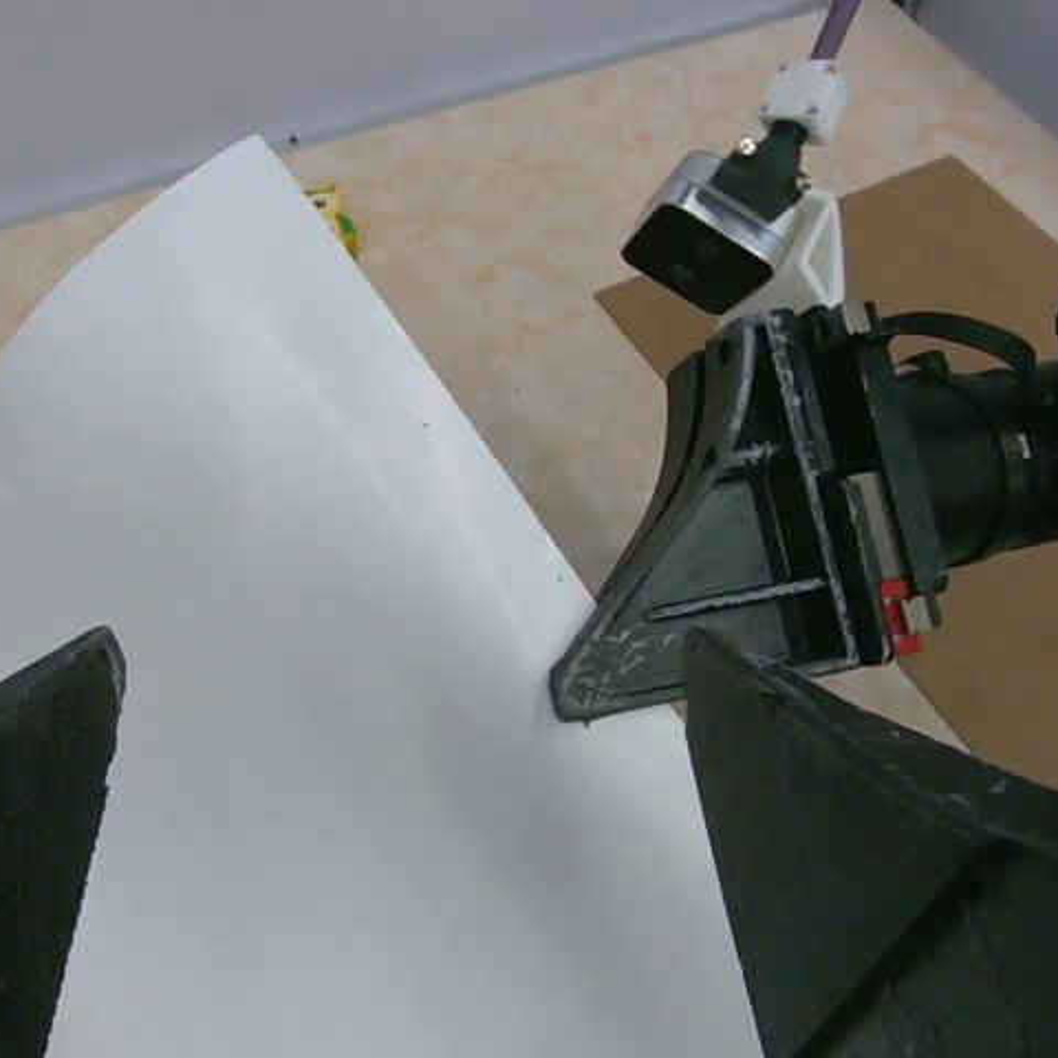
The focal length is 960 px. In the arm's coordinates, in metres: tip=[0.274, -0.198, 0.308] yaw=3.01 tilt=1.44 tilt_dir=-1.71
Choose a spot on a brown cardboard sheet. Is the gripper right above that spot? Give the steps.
Brown cardboard sheet: pixel (1052, 699)
Going straight down, the gripper lands at: (390, 870)
Offset right in the image ≈ 0.322 m
Offset up in the image ≈ 0.115 m
Image right, in the arm's axes = (cos(yaw), sin(yaw)) = (cos(3.01), sin(3.01)) = (-0.991, 0.131)
Image up, in the arm's axes = (-sin(yaw), cos(yaw)) = (-0.131, -0.991)
Move = offset right × image right + offset up × image up = 0.322 × (-0.991, 0.131) + 0.115 × (-0.131, -0.991) = (-0.334, -0.072) m
Target = tip + move = (0.274, -0.198) + (-0.334, -0.072) = (-0.060, -0.270) m
Distance to move = √((-0.334)² + (-0.072)²) = 0.342 m
Lined up (within 0.02 m)? 0.342 ≥ 0.02, so no
